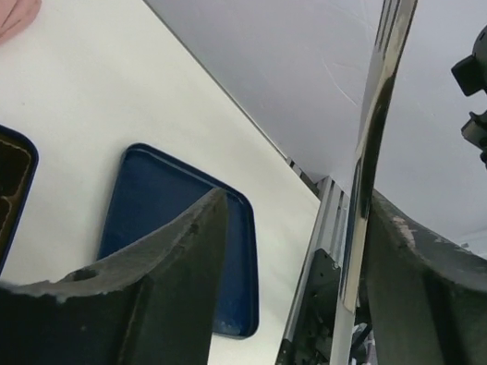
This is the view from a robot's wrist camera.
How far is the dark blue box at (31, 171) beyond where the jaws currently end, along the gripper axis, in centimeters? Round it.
9
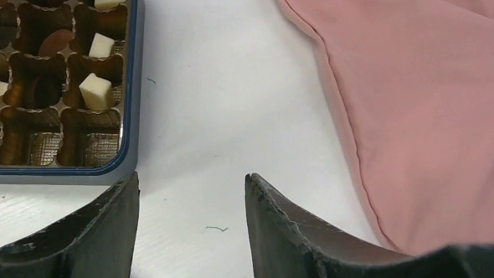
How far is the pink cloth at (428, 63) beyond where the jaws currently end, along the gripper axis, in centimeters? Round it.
16
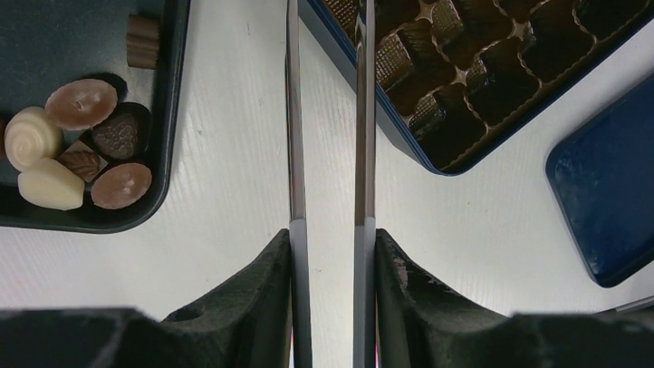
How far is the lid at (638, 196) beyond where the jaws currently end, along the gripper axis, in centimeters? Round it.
15
